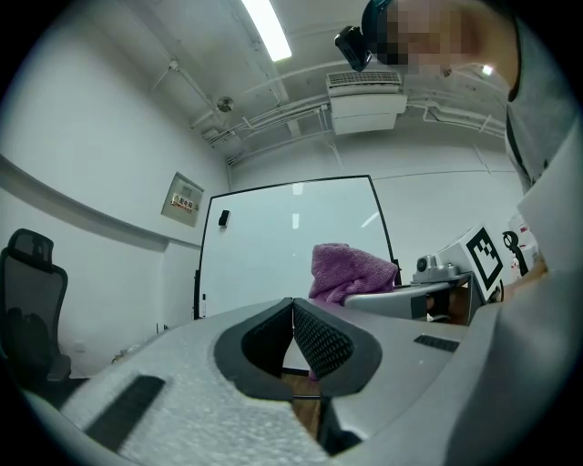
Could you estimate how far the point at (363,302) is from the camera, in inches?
I'd estimate 4.2 inches.
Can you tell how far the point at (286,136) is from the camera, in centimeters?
206.5 centimeters or so.
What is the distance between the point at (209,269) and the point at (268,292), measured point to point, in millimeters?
Somewhere around 436 millimeters.
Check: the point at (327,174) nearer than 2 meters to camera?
Yes.
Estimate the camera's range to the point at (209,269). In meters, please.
Looks like 0.820 meters.
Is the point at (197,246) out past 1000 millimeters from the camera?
Yes.
